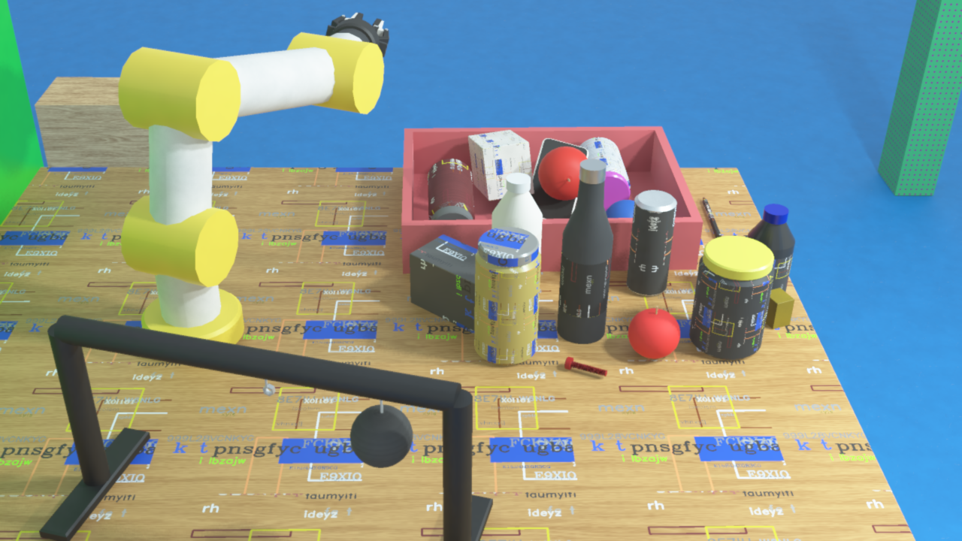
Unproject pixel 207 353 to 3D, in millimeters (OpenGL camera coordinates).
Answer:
(-245, -74, -987)

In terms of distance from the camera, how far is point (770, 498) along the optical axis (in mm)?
1134

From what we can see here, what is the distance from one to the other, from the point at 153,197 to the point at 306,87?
0.231 metres

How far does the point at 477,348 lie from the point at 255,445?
29.0 centimetres

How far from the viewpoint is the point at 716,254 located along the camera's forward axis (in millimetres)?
1293

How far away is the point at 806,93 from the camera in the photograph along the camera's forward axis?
373.9 cm

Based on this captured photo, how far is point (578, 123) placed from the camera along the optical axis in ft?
11.518

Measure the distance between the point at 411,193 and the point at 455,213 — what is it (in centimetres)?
9.0

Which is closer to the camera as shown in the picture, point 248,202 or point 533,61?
point 248,202

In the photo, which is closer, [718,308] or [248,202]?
[718,308]

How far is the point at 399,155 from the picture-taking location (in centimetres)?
330.4

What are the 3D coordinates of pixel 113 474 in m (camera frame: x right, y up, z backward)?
(-0.378, -0.210, -1.135)

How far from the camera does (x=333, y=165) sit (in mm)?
3240

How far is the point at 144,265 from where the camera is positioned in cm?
127.4

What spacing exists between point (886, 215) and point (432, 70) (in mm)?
1631

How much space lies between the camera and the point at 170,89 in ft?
3.894
